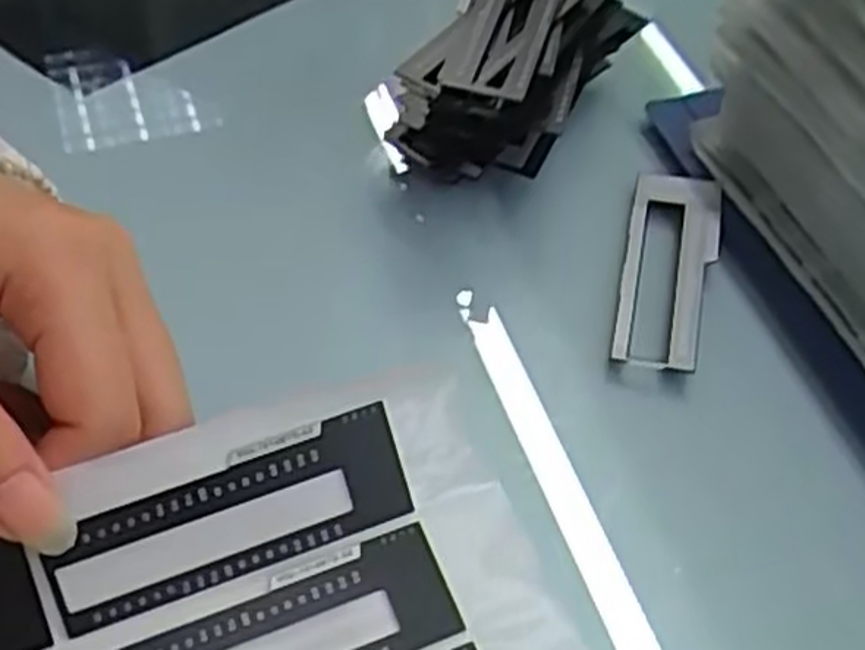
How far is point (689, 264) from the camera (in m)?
0.328
